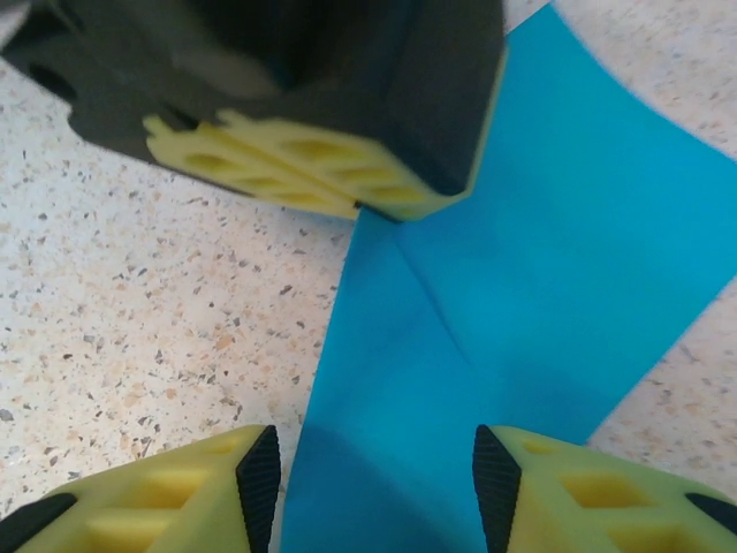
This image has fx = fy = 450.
1. From the camera, how far is the paper @ 518,289? [cm]
14.3 cm
2. distance camera the surface at 522,61
[cm]
15.5 cm
3. What's the straight distance from the paper @ 518,289 over to the surface at 62,447? [cm]
13.7 cm
4. How far is the surface at 245,343 located from the surface at 679,388? [cm]
13.3 cm
5. depth of the surface at 116,59
[cm]
4.3 cm
